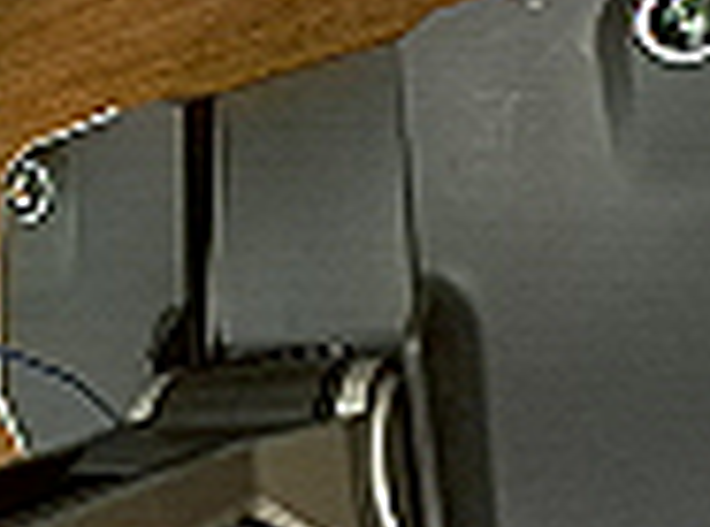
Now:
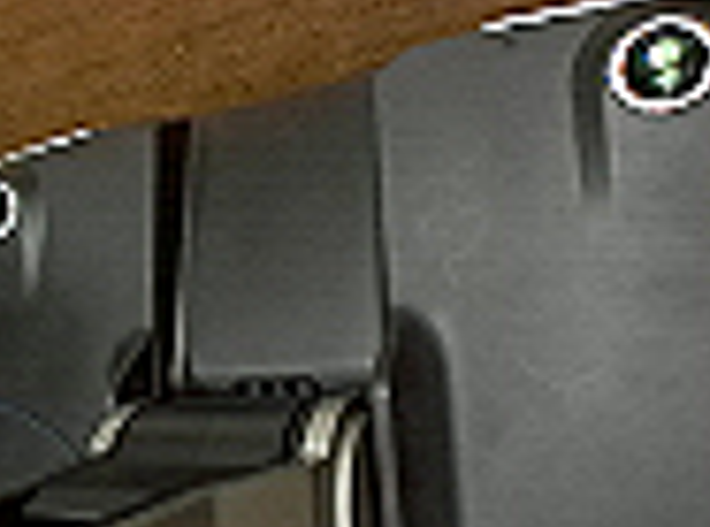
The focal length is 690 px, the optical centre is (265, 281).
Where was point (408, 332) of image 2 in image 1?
[438, 293]
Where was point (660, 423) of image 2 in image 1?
[694, 375]
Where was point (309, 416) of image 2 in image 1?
[342, 375]
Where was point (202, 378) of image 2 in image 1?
[237, 345]
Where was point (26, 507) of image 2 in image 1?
[72, 465]
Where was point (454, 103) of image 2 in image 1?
[479, 64]
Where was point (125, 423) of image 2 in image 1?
[163, 392]
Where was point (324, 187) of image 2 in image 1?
[351, 155]
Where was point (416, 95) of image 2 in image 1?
[440, 58]
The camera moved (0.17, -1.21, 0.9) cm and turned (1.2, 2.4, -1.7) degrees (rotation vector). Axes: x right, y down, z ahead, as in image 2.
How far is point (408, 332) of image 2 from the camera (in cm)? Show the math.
Same point in image 1: (438, 293)
Lens distortion: small
With the camera's turn undone = (438, 293) rotated by (-1.2, -2.4, 1.7) degrees = (407, 312)
Disparity in y = 312 - 332 = -20 px
Pixels from centre = 312 - 281 = 31 px
Depth = (focal length * move down - pixels from centre * move ahead) / disparity = (690 * (-1.21) - 31 * 0.9) / (-20) = (-834.9 - 27.9) / (-20) = -862.8 / (-20) = 43.1 cm
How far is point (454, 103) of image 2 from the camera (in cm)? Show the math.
Same point in image 1: (479, 64)
Lens distortion: small
With the camera's turn undone = (479, 64) rotated by (-1.2, -2.4, 1.7) degrees = (452, 88)
Disparity in y = 88 - 103 = -15 px
Pixels from centre = 88 - 281 = -193 px
Depth = (focal length * move down - pixels from centre * move ahead) / disparity = (690 * (-1.21) - (-193) * 0.9) / (-15) = (-834.9 - (-173.7)) / (-15) = -661.2 / (-15) = 44.1 cm
